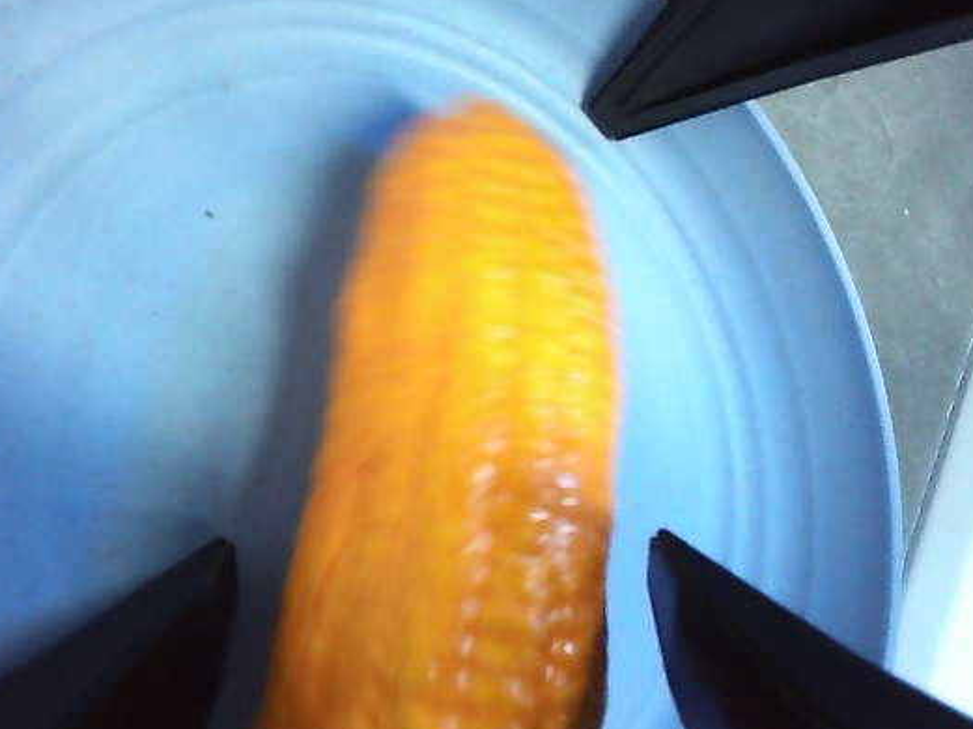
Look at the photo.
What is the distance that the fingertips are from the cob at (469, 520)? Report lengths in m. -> 0.017 m
